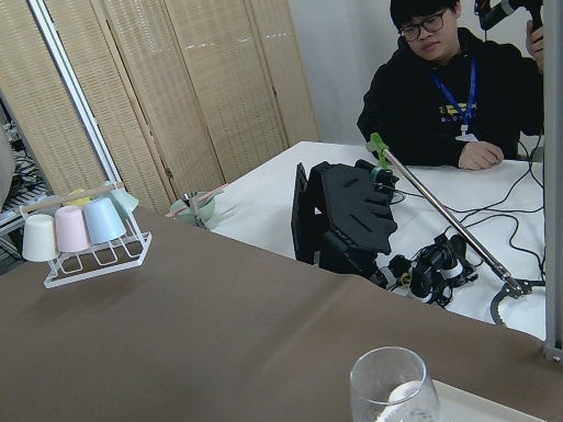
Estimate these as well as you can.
1. Looking at this photo, what's the depth of the point at x=437, y=158? A rough figure will do. Say it as you would aloud.
five feet
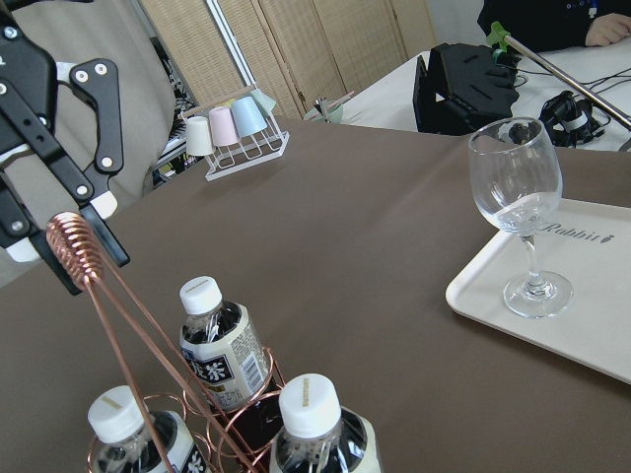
2. Looking at this photo, what's the depth of the point at x=561, y=20? A rough figure will do. Say it as you would aloud.
four feet
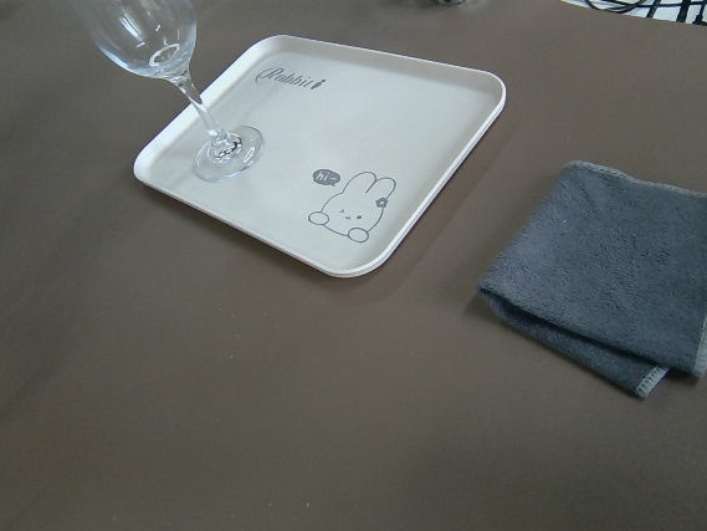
3. Looking at this photo, what's the depth of the point at x=688, y=203? A rough figure will do. Say it as you would aloud.
one foot
